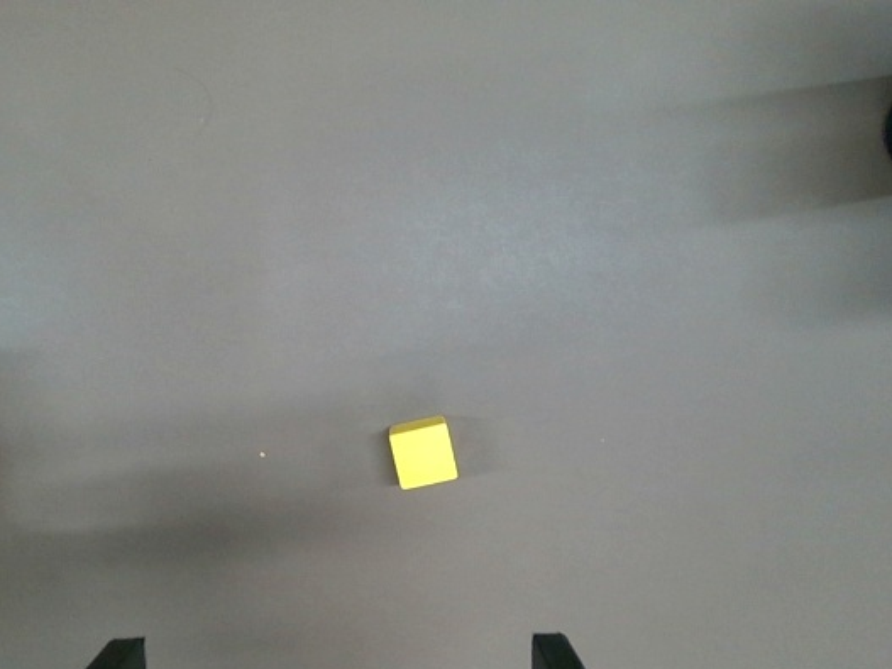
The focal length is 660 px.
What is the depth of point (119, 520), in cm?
62.1
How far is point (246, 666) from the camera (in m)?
0.637
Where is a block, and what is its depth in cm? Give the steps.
Position in the image: (425, 453)
Endpoints: (415, 421), (430, 486)
Size in the image = √((430 − 415)² + (486 − 421)²) = 67 px
True size ≈ 5.6 cm
Distance from the camera = focal length × true size / size in the image = 660 × 5.6 / 67 = 55.2 cm
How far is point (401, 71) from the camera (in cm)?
55.4
